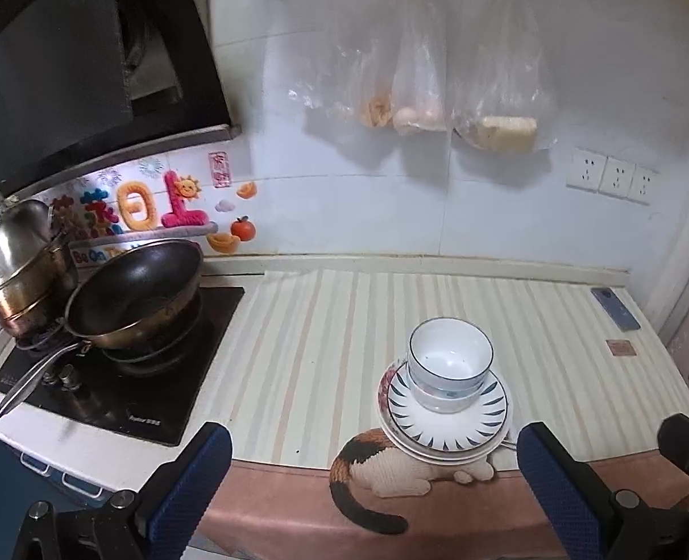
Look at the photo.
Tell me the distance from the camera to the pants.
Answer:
This photo doesn't show any pants.
Give me the range from the camera to the spot at 102,235.
Answer:
0.804 metres.
Estimate the camera's range to the spot at 481,517.
Answer:
0.351 metres.
Any phone in view?
Answer:
Yes.
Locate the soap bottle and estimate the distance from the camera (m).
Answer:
I'd need a view that shows the soap bottle, and this one doesn't.
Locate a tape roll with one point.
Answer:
I don't see a tape roll.
depth of the striped cloth at 314,357
Answer:
0.603 metres.
